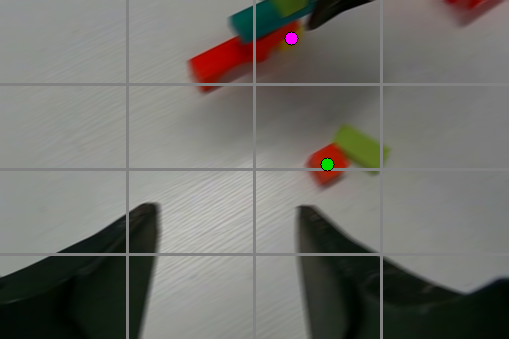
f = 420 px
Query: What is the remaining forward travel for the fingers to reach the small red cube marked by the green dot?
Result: It's 5.9 in.
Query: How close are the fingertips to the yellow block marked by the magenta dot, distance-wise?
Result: 12.0 in from the fingertips.
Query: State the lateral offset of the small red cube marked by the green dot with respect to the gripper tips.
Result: From here, 3.1 in to the right.
